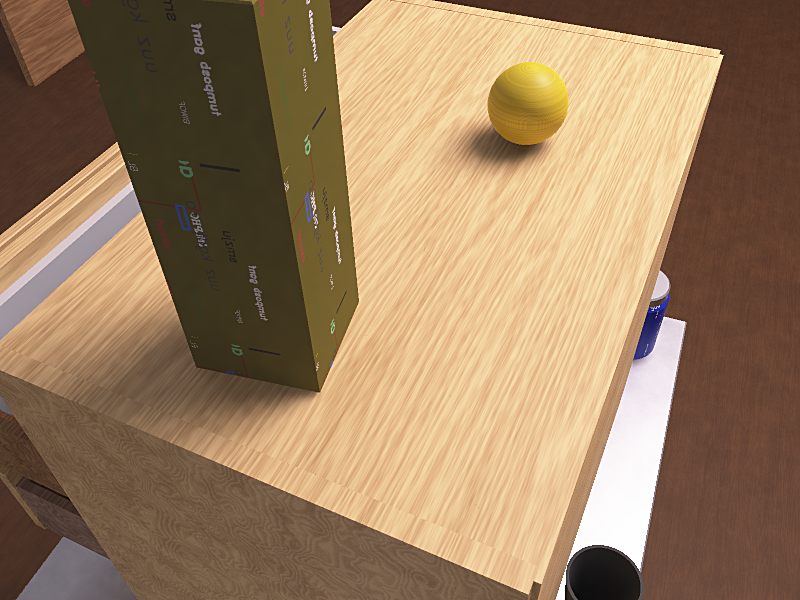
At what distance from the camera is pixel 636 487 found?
86.4 centimetres

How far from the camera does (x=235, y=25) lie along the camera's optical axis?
0.834 feet

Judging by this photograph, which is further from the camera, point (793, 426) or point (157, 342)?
point (793, 426)

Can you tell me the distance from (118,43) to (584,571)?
2.130 ft

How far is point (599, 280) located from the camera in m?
0.45

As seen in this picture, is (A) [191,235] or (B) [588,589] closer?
(A) [191,235]

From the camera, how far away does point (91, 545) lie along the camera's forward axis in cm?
68.3

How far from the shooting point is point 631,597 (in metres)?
0.70

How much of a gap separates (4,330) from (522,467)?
0.36 meters

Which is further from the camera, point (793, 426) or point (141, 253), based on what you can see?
point (793, 426)

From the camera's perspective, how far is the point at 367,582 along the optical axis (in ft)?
1.27

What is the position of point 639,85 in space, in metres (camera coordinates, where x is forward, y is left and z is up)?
(0.602, -0.191, 0.171)

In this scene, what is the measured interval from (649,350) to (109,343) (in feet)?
2.44

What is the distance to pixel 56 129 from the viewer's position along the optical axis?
278.6 centimetres

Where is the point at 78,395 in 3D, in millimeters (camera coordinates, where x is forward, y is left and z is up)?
(399, 170, -51)

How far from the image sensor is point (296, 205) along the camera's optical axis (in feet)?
1.04

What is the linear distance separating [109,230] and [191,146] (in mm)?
304

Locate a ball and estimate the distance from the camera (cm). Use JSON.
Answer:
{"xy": [528, 103], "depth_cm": 50.7}
